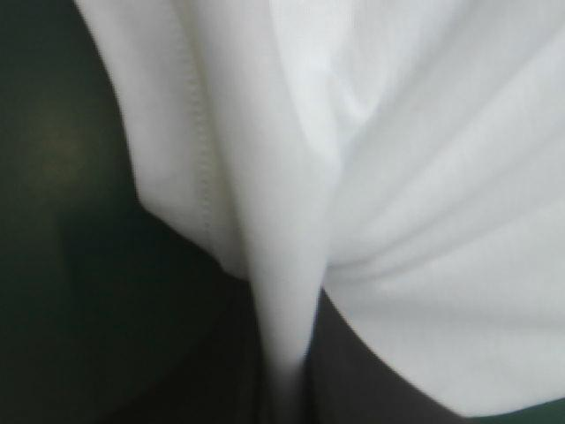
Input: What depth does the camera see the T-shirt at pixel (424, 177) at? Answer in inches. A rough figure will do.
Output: 4 in.
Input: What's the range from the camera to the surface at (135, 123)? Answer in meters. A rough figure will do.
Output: 0.09 m.
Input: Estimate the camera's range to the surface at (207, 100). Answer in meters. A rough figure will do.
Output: 0.10 m.
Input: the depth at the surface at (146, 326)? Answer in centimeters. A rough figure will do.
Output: 12 cm.
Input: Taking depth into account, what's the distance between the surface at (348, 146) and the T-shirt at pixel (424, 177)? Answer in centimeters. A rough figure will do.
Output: 2 cm.
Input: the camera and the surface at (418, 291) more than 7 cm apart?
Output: Yep.
